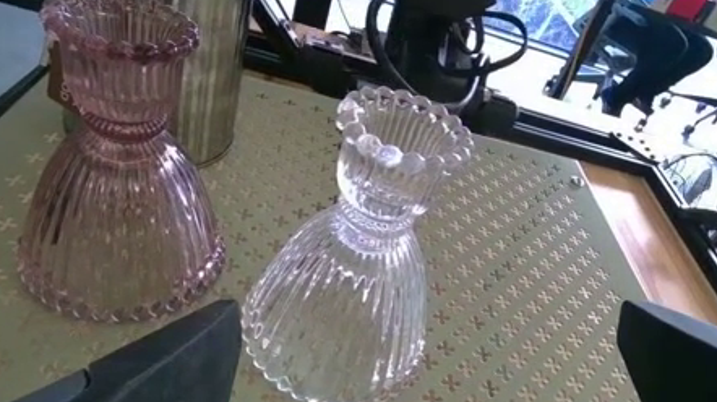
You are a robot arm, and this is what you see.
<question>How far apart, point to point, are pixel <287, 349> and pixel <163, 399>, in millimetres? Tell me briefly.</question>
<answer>Estimated: 104 mm.</answer>
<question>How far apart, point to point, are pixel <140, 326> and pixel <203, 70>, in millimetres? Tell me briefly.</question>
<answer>Estimated: 103 mm.</answer>
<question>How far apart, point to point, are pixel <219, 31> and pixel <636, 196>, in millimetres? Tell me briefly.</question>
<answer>Estimated: 623 mm.</answer>
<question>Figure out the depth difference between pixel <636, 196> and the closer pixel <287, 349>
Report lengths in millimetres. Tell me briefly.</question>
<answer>My estimate is 492 mm.</answer>
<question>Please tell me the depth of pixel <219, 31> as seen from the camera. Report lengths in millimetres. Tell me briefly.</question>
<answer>Close to 213 mm.</answer>
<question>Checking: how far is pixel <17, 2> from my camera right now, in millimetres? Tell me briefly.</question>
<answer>636 mm, roughly.</answer>
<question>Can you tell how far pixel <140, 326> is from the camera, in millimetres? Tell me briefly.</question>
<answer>Close to 187 mm.</answer>
